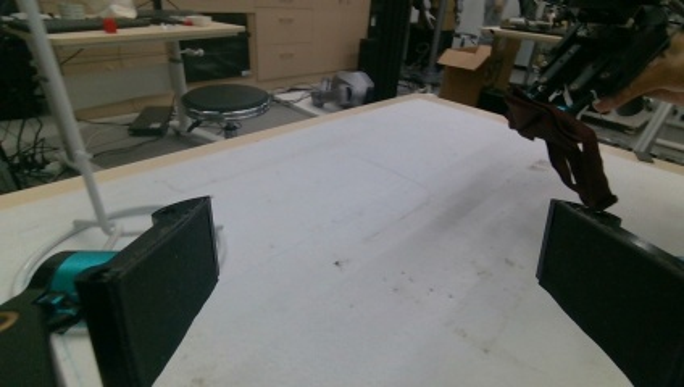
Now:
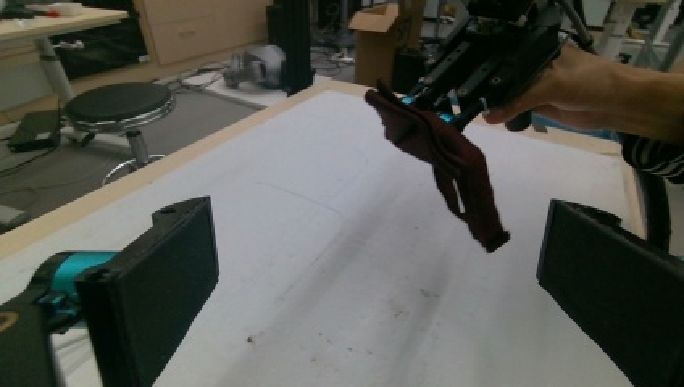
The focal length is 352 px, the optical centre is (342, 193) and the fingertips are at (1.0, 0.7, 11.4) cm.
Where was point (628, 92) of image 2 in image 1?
out of view
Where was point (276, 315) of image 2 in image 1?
[362, 251]
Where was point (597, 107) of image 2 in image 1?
out of view
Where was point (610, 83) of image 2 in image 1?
out of view
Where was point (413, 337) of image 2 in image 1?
[495, 294]
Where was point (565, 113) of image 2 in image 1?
[680, 94]
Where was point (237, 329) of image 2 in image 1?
[326, 254]
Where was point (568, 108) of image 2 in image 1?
[681, 90]
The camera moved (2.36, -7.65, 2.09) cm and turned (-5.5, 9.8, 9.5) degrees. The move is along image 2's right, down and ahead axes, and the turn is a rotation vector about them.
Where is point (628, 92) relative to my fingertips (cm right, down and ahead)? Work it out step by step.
Same point in image 1: out of view, so can't triangulate
Depth by eye ≈ 25.7 cm
Right of the camera ≈ 21.2 cm
Down from the camera ≈ -7.5 cm
From the fingertips = (right, down, depth) - fingertips = (21.2, -7.5, 25.7) - (1.0, 0.7, 11.4) = (20.2, -8.2, 14.3) cm
Would closing now pinch that exact spot? no
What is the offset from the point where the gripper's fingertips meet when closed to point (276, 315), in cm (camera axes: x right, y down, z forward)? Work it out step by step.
Same point in image 1: (362, 251)
Lens distortion: small
Without the rotation = (362, 251) rotated by (5.5, -9.8, -9.5) degrees = (308, 218)
Shift in y = 218 - 315 = -97 px
Pixels from centre = 218 - 193 = 25 px
Depth = (focal length × move down - pixels from centre × move ahead) / shift = (352 × (-7.65) - 25 × 2.09) / (-97) = (-2692.8 - 52.25) / (-97) = -2745.05 / (-97) = 28.3 cm
Right of the camera = (x - centre x) × depth / focal length = (276 - 342) × 28.3 / 352 = -5.3 cm
Down from the camera = (y - centre y) × depth / focal length = (315 - 193) × 28.3 / 352 = 9.8 cm
From the fingertips = (right, down, depth) - fingertips = (-5.3, 9.8, 28.3) - (1.0, 0.7, 11.4) = (-6.3, 9.1, 16.9) cm
Would closing now pinch that exact spot? no
